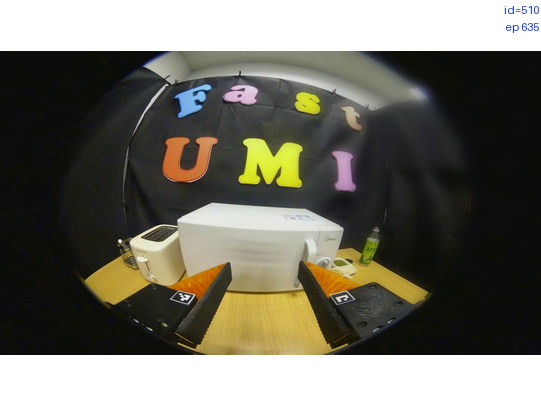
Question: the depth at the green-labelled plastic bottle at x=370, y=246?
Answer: 0.439 meters, roughly.

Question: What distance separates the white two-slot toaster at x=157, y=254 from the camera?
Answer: Around 0.230 meters.

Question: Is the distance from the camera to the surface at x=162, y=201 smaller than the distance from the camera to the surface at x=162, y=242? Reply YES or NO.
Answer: NO.

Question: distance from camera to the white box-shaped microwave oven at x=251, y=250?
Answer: Looks like 0.282 meters.

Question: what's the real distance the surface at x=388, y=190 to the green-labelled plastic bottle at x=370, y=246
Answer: About 0.653 meters, straight-line.

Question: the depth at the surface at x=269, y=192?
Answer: 0.711 meters from the camera.

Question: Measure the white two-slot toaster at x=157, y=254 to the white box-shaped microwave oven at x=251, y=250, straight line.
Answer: About 0.235 meters.

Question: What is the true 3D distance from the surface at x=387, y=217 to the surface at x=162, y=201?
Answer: Looks like 1.438 meters.

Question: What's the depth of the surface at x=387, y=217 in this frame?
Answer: Estimated at 0.758 meters.

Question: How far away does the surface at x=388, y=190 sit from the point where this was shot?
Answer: Around 0.769 meters.

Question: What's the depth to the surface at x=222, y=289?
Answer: Maybe 0.102 meters.

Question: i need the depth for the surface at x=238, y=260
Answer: I'd say 0.282 meters.

